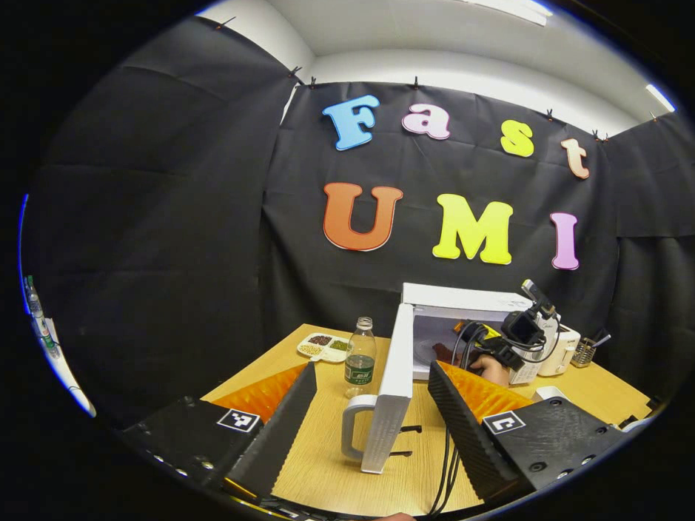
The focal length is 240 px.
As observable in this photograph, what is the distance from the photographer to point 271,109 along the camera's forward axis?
0.782 meters

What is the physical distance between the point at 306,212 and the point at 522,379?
3.172ft

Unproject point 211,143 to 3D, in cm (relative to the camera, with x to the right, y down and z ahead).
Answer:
(-49.9, -45.8, 63.7)

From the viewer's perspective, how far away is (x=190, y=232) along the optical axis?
661 mm

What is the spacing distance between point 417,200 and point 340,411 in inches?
33.21

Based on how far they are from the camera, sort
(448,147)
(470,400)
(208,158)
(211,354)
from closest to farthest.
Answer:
1. (470,400)
2. (208,158)
3. (211,354)
4. (448,147)

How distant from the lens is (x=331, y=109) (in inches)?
35.70

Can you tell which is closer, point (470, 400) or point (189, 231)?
point (470, 400)

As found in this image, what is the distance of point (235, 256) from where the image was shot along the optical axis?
81.7 centimetres

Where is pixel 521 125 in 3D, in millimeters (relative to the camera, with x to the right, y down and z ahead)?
(834, -787, 752)

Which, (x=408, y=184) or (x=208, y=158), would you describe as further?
(x=408, y=184)

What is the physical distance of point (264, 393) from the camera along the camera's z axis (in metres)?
0.101

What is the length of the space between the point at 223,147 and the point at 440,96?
1.025 m

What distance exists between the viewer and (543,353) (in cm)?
38.1

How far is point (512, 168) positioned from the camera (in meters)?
0.794

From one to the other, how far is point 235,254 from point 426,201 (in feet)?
2.534

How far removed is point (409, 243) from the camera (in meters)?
0.882

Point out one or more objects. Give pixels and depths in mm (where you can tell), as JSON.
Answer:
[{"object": "wooden table", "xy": [324, 465]}, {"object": "clear water bottle", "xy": [359, 359]}, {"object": "white toaster-like appliance", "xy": [564, 347], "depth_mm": 397}, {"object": "microwave door", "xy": [389, 395], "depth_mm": 168}]
